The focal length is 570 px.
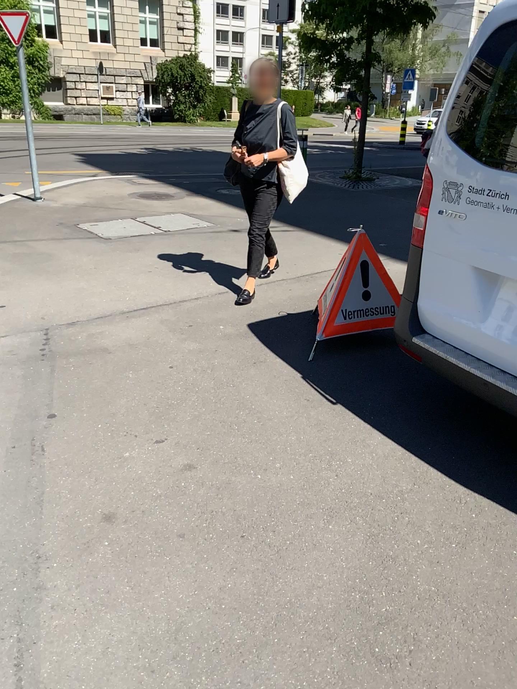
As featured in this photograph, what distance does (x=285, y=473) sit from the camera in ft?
7.46

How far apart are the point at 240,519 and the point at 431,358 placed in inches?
43.5

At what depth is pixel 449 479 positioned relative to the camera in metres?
2.29

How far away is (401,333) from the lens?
8.68 feet

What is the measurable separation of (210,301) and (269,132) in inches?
50.3

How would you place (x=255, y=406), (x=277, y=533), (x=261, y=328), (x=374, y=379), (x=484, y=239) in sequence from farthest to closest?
1. (x=261, y=328)
2. (x=374, y=379)
3. (x=255, y=406)
4. (x=484, y=239)
5. (x=277, y=533)

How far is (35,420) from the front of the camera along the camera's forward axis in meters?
2.56

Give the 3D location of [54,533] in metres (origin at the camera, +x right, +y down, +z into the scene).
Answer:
(-0.69, 0.64, 1.92)

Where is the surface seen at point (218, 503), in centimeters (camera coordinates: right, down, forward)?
(-15, 59, 209)

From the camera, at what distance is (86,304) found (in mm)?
3932

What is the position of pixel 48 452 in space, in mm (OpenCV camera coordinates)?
(-861, 447, 2340)

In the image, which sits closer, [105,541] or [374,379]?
[105,541]

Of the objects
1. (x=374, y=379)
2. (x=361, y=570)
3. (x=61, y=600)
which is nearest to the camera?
(x=61, y=600)

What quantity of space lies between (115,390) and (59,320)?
106 centimetres

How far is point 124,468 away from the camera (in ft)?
7.41

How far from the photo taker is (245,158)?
4.11m

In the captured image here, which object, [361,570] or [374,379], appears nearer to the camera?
[361,570]

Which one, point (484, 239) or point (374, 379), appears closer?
point (484, 239)

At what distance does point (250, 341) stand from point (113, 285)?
4.66ft

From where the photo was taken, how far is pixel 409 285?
2.63 meters

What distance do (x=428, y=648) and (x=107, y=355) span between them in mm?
2212

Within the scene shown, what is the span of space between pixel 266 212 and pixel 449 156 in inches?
76.8

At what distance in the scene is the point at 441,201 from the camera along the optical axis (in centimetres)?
235
